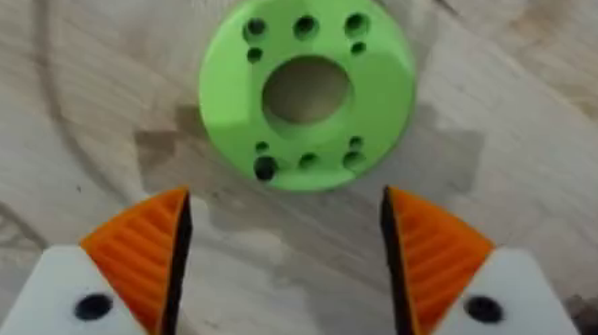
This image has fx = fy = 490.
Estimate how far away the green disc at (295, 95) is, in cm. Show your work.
Real size ≈ 8.6 cm
Edges: (230, 161), (383, 8)
Size in pixels = √((383 - 230)² + (161 - 8)²) = 216 px
Depth = focal length × real size / size in pixels = 490 × 8.6 / 216 = 19.5 cm
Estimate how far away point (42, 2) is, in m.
0.197
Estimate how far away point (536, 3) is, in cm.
20.0
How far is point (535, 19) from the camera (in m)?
0.203
